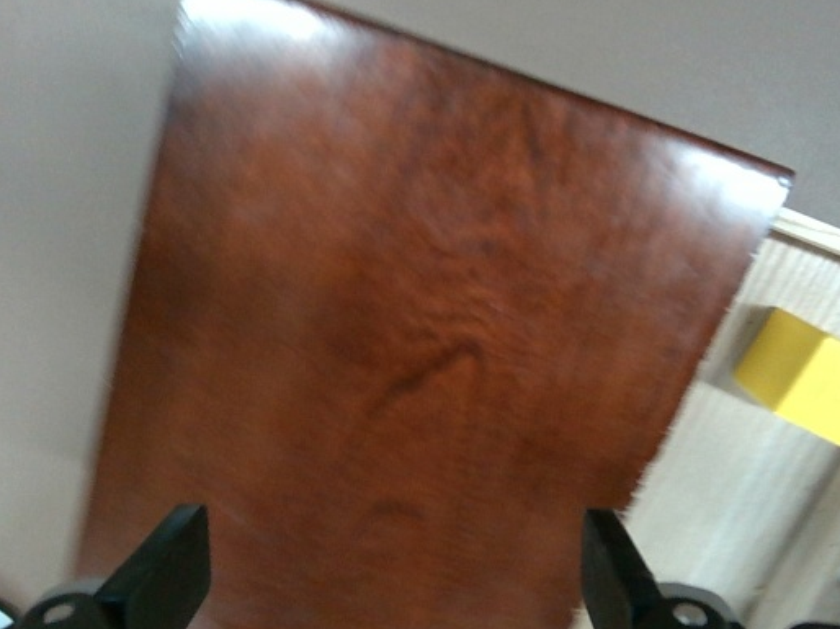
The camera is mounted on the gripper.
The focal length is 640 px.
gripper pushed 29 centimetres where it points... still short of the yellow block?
nope
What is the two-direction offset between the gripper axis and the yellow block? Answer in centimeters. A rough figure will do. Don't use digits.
right by twenty-one centimetres, up by one centimetre
